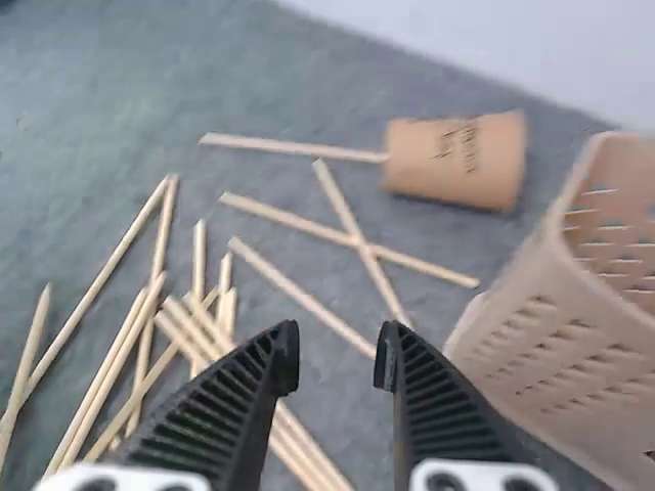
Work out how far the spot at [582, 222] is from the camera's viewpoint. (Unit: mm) I'd say 226 millimeters.
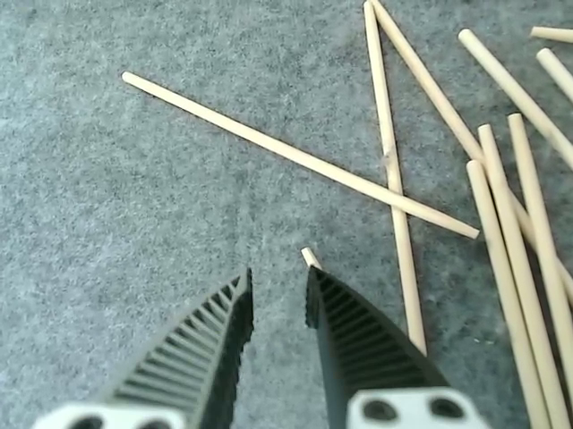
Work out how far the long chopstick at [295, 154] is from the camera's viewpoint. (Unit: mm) I'd say 185 millimeters.
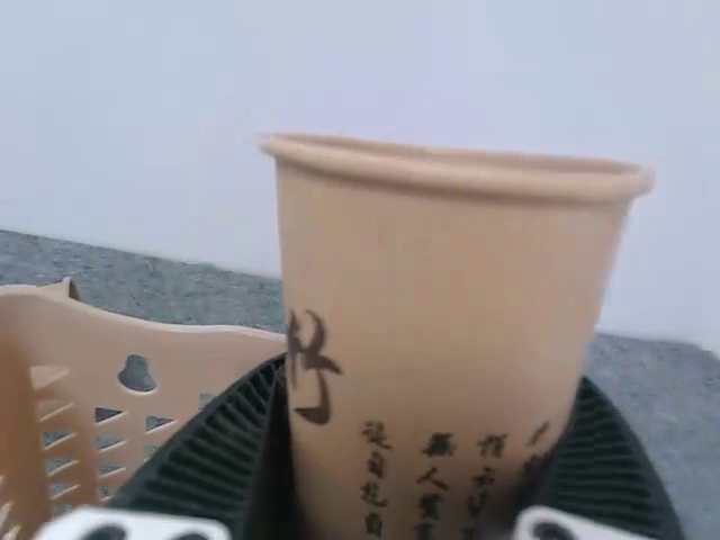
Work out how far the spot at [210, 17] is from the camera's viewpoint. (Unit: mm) I'd say 300 millimeters.
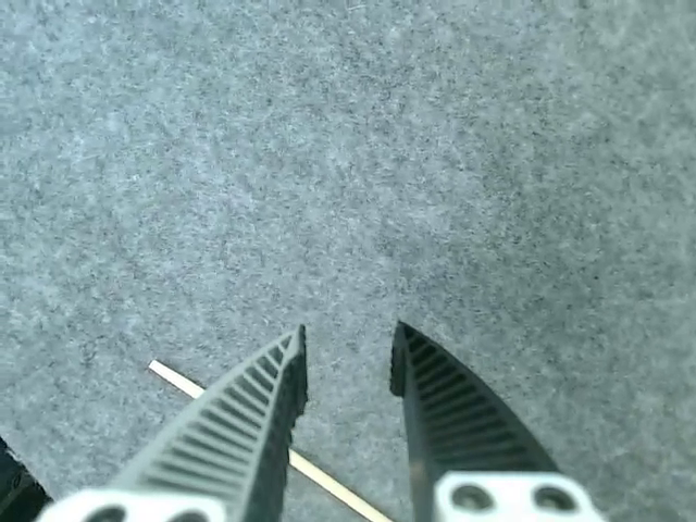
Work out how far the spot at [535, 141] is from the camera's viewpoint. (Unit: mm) I'd say 218 millimeters.
